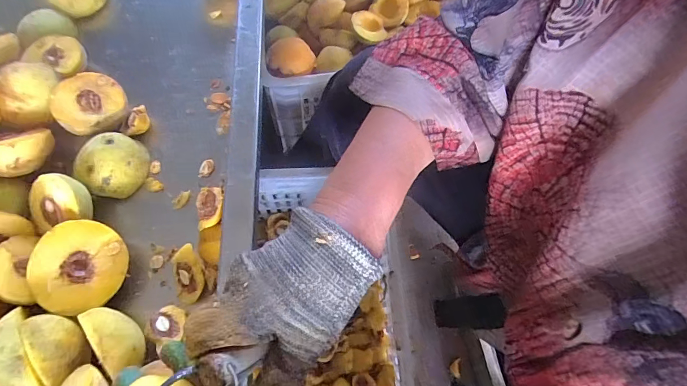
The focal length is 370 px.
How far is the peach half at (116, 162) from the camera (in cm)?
36.9
